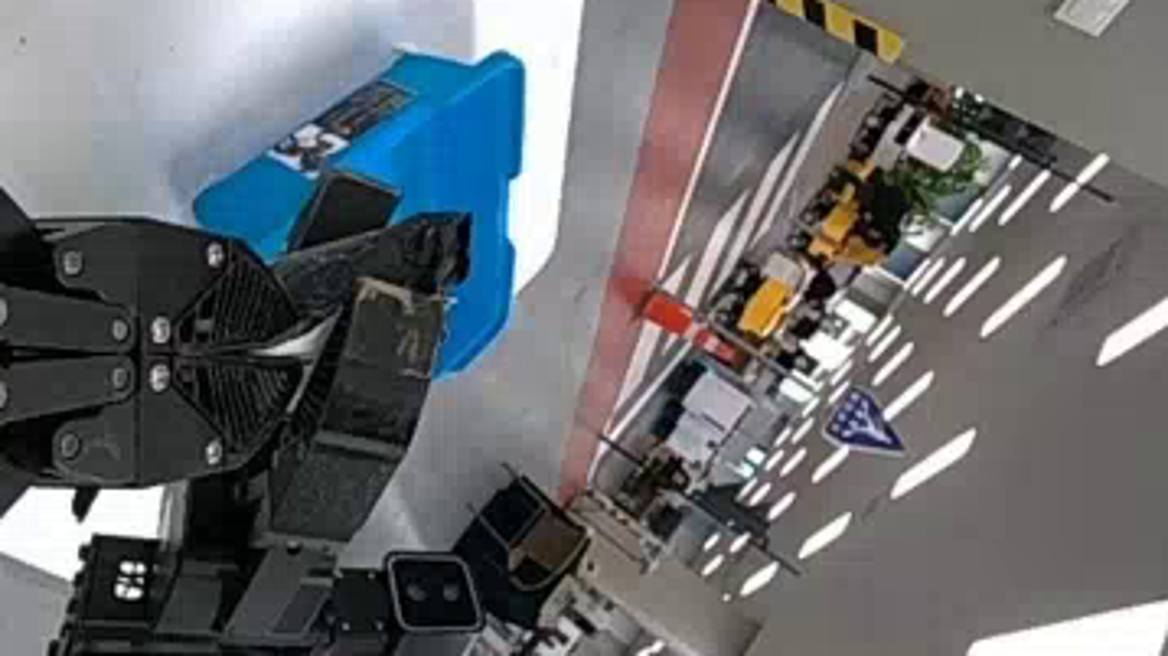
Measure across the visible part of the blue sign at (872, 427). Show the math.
Actual span ≈ 44.1 cm
Endpoints: (836, 410), (901, 442)
Apparent span = √((901 − 836)² + (442 − 410)²) = 72 px
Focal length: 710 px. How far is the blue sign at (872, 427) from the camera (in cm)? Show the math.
Distance = focal length × actual span / apparent span = 710 × 44.1 / 72 = 434.9 cm
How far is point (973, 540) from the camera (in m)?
4.274
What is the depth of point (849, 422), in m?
4.632
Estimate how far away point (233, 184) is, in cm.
39.4
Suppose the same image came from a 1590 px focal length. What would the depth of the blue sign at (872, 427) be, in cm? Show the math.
Distance = focal length × actual span / apparent span = 1590 × 44.1 / 72 = 973.9 cm
